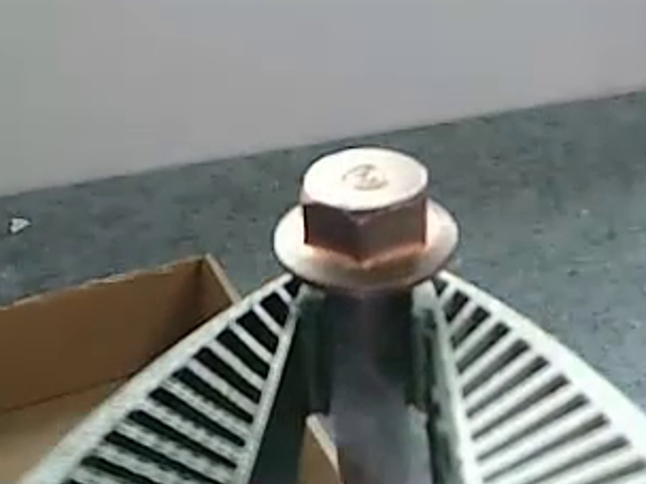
The bolt at x=368, y=236 vs the spot at pixel x=185, y=198: is the first one nearer the camera?
Yes.

Which is closer to where the photo was taken from, the spot at pixel x=11, y=35 or the spot at pixel x=417, y=298?
That would be the spot at pixel x=417, y=298.

From the camera's point of view, which is nearer: the spot at pixel x=109, y=149 or the spot at pixel x=610, y=300?
the spot at pixel x=610, y=300

I need to know if the spot at pixel x=421, y=117 is closer than 100 centimeters to the camera.
Yes.

